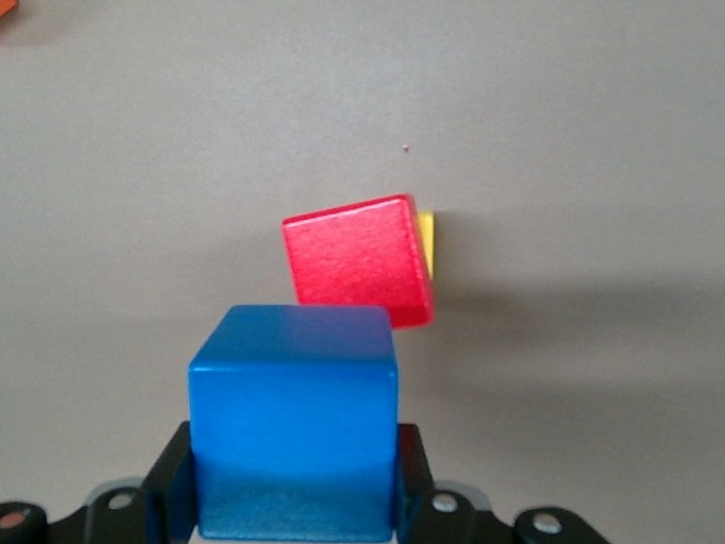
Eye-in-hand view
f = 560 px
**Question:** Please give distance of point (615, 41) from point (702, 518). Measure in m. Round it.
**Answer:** Around 0.25 meters

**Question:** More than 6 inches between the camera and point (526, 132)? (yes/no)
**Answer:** Yes

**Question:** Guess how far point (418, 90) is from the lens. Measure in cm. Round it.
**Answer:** Around 29 centimeters

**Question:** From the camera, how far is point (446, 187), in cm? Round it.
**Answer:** Around 30 centimeters

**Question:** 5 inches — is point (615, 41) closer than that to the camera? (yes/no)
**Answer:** No

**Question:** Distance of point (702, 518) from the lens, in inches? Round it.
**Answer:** Around 12 inches

